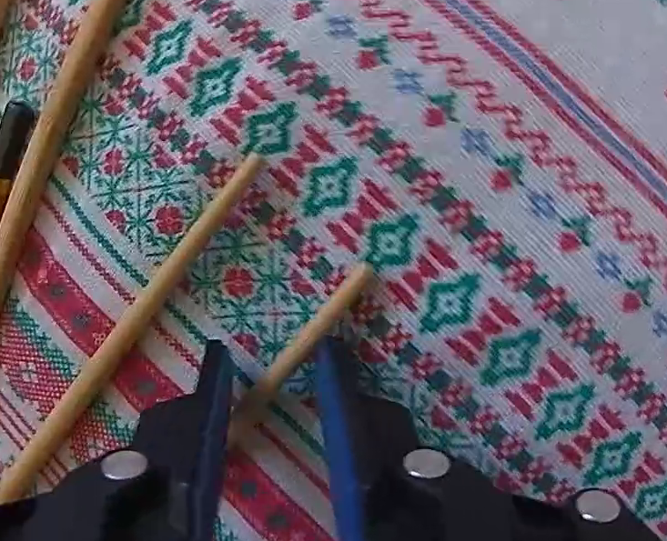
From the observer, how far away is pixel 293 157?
0.402 ft

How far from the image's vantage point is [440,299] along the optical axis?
11.7cm

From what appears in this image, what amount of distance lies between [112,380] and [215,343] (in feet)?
0.131

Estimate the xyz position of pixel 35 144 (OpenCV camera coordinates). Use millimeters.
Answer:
(-78, -32, 130)

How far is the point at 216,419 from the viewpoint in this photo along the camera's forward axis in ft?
0.311

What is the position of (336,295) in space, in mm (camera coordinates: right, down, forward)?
(1, 6, 122)

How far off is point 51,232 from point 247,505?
89 millimetres

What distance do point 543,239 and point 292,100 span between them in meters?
0.062

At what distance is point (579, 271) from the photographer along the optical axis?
111mm

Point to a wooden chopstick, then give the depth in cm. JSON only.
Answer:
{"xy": [317, 325], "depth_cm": 12.3}

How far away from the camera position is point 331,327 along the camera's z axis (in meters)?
0.123

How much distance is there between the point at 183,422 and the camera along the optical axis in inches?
3.59

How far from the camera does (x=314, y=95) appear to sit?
11.9 centimetres

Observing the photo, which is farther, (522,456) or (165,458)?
(522,456)

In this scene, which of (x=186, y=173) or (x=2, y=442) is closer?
(x=186, y=173)

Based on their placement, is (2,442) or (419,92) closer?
(419,92)

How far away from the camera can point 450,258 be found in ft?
0.382

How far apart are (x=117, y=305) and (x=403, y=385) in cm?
7.3
